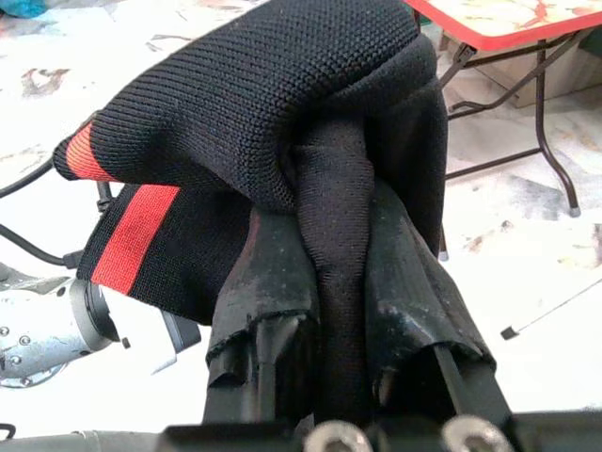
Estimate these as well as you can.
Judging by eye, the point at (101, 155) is 7 centimeters from the camera.
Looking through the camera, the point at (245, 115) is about 6 centimeters away.
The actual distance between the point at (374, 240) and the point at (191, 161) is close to 4 centimeters.
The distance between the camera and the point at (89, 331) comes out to 21 centimeters.
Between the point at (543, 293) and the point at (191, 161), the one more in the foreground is the point at (191, 161).
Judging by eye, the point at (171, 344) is 16 centimeters from the camera.
